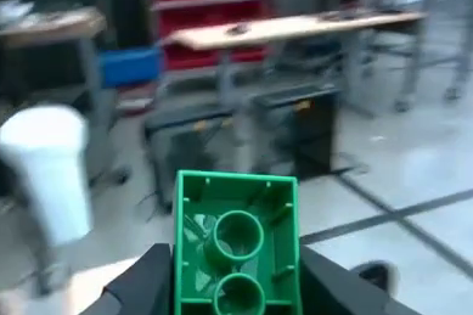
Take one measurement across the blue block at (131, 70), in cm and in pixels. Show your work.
True span ≈ 30.5 cm
Opposite edges: (128, 49), (133, 84)
Span in the image = sqrt((133 - 128)^2 + (84 - 49)^2) = 35 px
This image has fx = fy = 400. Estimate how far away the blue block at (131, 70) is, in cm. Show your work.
Depth = focal length * true span / span in the image = 400 * 30.5 / 35 = 348.6 cm
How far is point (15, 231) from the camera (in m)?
2.241
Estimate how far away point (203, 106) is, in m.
2.266
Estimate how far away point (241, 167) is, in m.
2.567
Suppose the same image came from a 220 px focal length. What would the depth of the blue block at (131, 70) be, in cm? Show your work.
Depth = focal length * true span / span in the image = 220 * 30.5 / 35 = 191.7 cm
